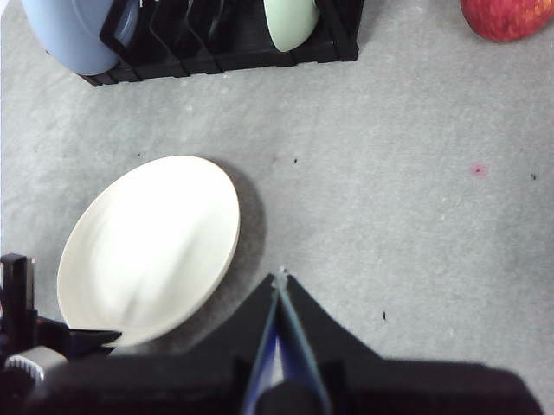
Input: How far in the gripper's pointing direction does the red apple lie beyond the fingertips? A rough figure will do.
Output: approximately 223 millimeters
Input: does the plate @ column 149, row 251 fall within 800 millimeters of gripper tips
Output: yep
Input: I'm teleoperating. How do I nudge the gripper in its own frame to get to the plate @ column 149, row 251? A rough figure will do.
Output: 146 millimeters left / 126 millimeters down / 272 millimeters forward
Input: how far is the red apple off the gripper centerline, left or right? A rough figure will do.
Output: 164 millimeters right
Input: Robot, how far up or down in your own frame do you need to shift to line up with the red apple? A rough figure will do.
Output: 96 millimeters up
